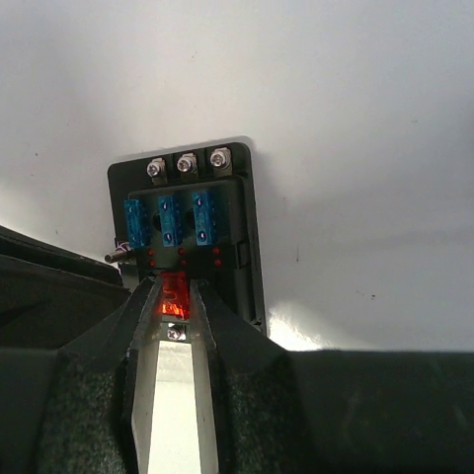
How far does the red fuse at pixel (174,305) lie from the point of view of this shot, in cm?
15.3

